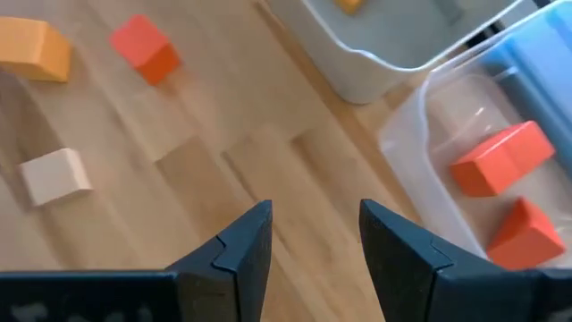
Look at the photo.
Q: From the viewpoint of someone looking back toward the camera, is the red block at (515, 151) left of the orange block at (139, 41)?
A: yes
Q: Turned a quarter turn clockwise, would the red block at (515, 151) sit above the orange block at (139, 41) in the picture?
A: no
Q: If the camera image were mistakenly flipped horizontally, would the light wood block at (54, 173) appear to the left or right of the gripper?
A: right
Q: Drag the light wood block at (54, 173) horizontally toward the nearest side edge of the frame. Which of its sides is at the back, right or left?
A: right
